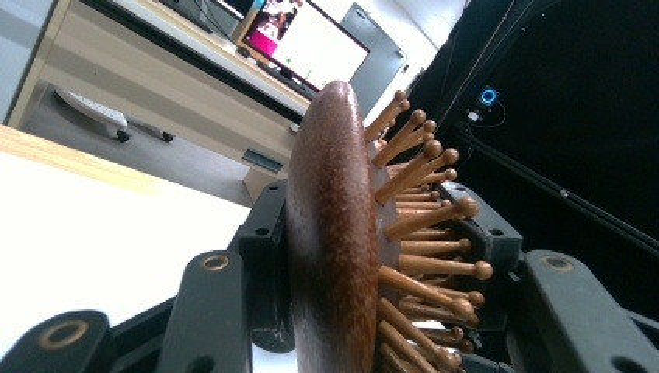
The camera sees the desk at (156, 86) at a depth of 1.31m.
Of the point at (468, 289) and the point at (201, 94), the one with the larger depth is the point at (201, 94).
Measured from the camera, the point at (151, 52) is 1.23m away.
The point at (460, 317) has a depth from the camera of 0.07m.
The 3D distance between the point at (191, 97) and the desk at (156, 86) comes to 0.14m.
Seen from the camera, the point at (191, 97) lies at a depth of 1.38m.
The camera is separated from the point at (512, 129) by 1.43m.
